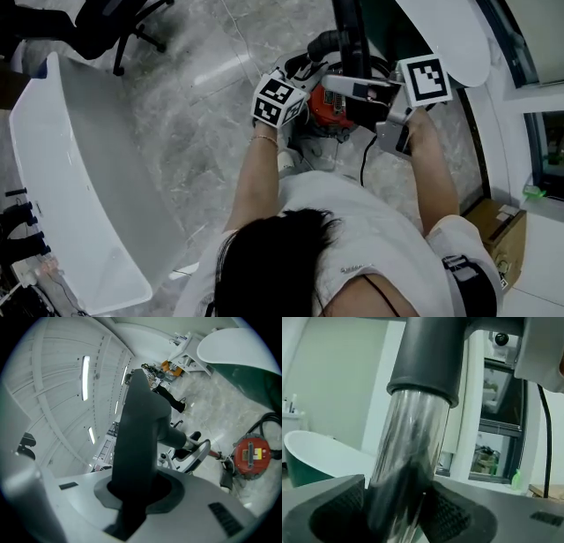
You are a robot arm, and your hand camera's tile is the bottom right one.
Operator: Need the farther of the point at [505, 428] and the point at [359, 452] from the camera.
Robot: The point at [505, 428]
Operator: The point at [359, 452] from the point at [389, 375], distance? Roughly is fine. Spell it out.
Robot: Eighty-six centimetres
Operator: Give me the range from the camera to the point at [372, 440]. Roughly is fine. Spell it out.
Robot: One hundred thirty-nine centimetres
Operator: Please tell me the depth of the point at [348, 418] as seen from the camera. Roughly is fine. Spell it out.
Robot: One hundred fifty-three centimetres
Operator: Work out how far the point at [389, 375] is from the camera's viewpoint. Roughly is fine. Spell it out.
Robot: One hundred thirty-eight centimetres
Operator: The point at [505, 428] to the point at [295, 361], how far? Roughly is fine. Spell it out.
Robot: Three hundred fourteen centimetres
Operator: From the viewpoint of this shot, is the point at [357, 422] under 200 centimetres away? (Y/N)
Robot: Y
